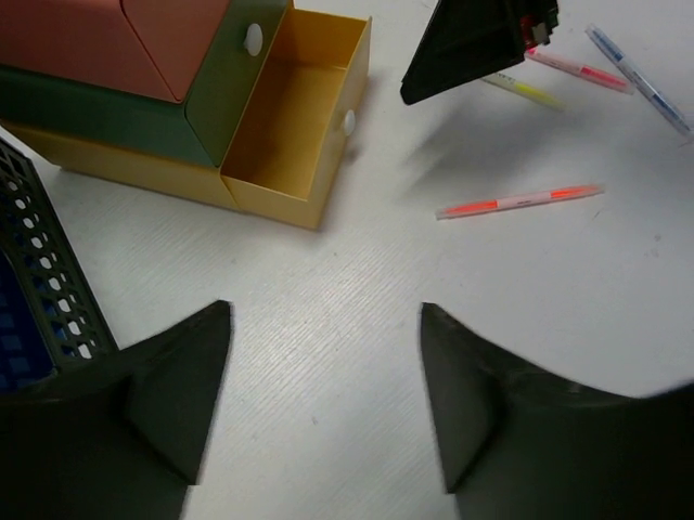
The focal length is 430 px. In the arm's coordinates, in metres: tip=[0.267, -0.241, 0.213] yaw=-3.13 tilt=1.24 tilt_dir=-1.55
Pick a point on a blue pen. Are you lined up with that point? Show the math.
Blue pen: at (640, 81)
Where the gripper would land if it went straight down: (339, 374)
Error right in the picture ≈ 0.292 m
Error up in the picture ≈ 0.276 m
Picture right, in the arm's axes = (cos(yaw), sin(yaw)) = (cos(-3.13), sin(-3.13)) = (-1.000, -0.012)
Picture up, in the arm's axes = (-sin(yaw), cos(yaw)) = (0.012, -1.000)
Move = error right · picture right + error up · picture up = 0.292 · (-1.000, -0.012) + 0.276 · (0.012, -1.000) = (-0.289, -0.280) m
Target = tip + move = (0.267, -0.241) + (-0.289, -0.280) = (-0.022, -0.521) m
Distance to move = √((-0.289)² + (-0.280)²) = 0.402 m
Lined up (within 0.02 m)? 0.402 ≥ 0.02, so no
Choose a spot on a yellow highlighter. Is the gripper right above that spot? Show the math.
Yellow highlighter: at (524, 90)
Where the gripper would land if it went straight down: (339, 374)
Error right in the picture ≈ 0.180 m
Error up in the picture ≈ 0.269 m
Picture right, in the arm's axes = (cos(yaw), sin(yaw)) = (cos(-3.13), sin(-3.13)) = (-1.000, -0.012)
Picture up, in the arm's axes = (-sin(yaw), cos(yaw)) = (0.012, -1.000)
Move = error right · picture right + error up · picture up = 0.180 · (-1.000, -0.012) + 0.269 · (0.012, -1.000) = (-0.177, -0.271) m
Target = tip + move = (0.267, -0.241) + (-0.177, -0.271) = (0.090, -0.512) m
Distance to move = √((-0.177)² + (-0.271)²) = 0.324 m
Lined up (within 0.02 m)? 0.324 ≥ 0.02, so no
